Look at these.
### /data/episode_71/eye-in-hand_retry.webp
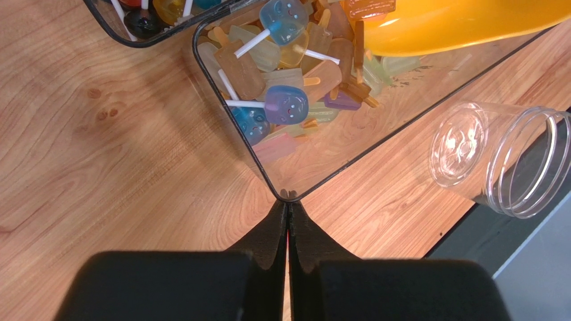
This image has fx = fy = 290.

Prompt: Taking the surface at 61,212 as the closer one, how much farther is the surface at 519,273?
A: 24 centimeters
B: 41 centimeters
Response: A

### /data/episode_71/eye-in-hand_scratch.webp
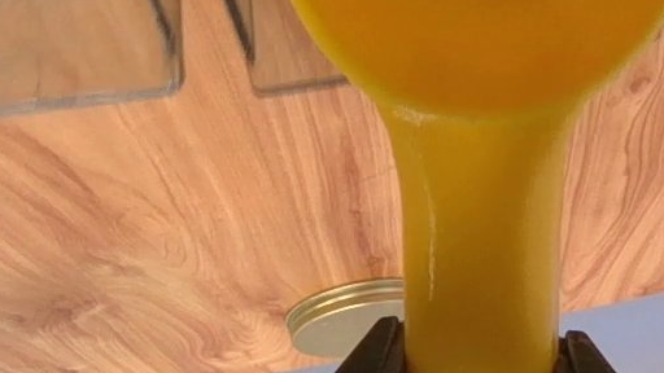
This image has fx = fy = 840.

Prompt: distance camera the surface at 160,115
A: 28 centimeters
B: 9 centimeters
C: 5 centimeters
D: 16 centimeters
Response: A

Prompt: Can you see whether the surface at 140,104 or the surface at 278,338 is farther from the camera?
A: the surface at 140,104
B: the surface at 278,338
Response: B

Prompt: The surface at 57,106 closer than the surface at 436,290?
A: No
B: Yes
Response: A

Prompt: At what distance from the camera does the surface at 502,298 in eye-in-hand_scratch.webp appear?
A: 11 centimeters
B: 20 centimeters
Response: A

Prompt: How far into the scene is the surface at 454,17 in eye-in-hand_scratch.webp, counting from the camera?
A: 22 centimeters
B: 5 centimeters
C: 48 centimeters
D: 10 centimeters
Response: D

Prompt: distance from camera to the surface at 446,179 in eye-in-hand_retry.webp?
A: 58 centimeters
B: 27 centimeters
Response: B

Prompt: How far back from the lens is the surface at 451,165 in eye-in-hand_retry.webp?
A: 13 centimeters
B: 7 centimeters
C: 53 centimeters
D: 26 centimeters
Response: D

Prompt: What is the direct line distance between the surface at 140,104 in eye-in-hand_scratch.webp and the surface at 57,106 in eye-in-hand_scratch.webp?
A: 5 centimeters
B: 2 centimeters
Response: B

